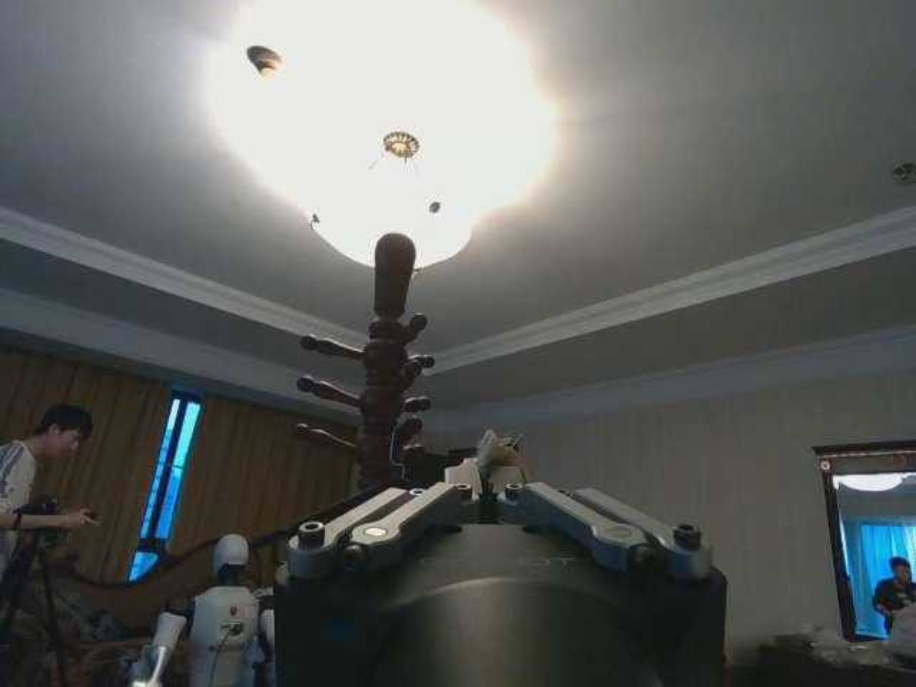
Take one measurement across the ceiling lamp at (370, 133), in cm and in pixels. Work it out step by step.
Real span ~ 123.4 cm
Opposite edges: (222, 133), (551, 133)
Apparent span = 551 - 222 = 329 px
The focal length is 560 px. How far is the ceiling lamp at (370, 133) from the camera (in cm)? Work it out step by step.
Distance from the camera = focal length * real span / apparent span = 560 * 123.4 / 329 = 210.0 cm
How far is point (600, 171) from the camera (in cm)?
215.5
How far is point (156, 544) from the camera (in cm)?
439.4
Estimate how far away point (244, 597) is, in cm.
239.5
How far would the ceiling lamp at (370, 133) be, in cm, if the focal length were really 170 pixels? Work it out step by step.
Distance from the camera = focal length * real span / apparent span = 170 * 123.4 / 329 = 63.8 cm
